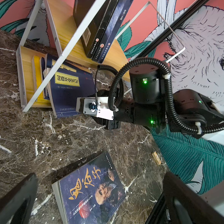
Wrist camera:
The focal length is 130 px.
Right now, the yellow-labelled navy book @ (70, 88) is 31.5 cm from the gripper tips.
